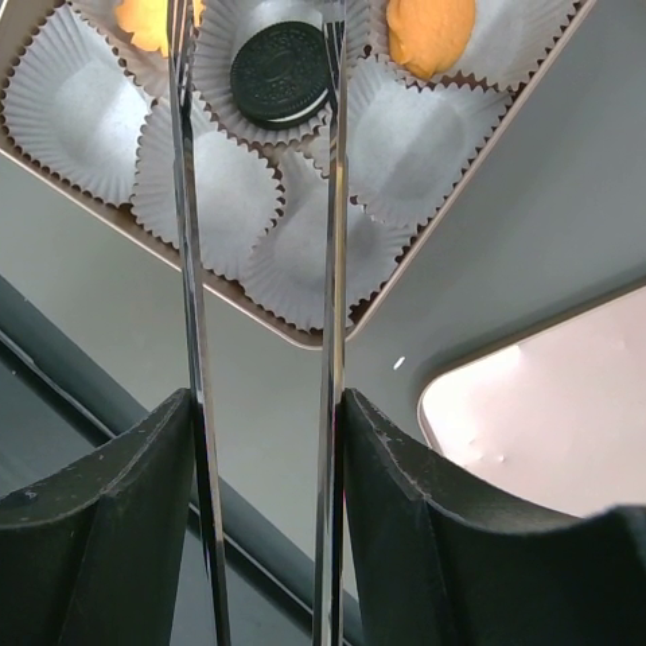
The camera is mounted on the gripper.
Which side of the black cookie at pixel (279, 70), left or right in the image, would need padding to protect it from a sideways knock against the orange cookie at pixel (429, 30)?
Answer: right
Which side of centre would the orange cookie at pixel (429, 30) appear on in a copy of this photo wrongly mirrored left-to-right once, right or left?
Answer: left
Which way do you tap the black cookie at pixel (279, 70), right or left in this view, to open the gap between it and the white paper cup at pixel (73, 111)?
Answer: right
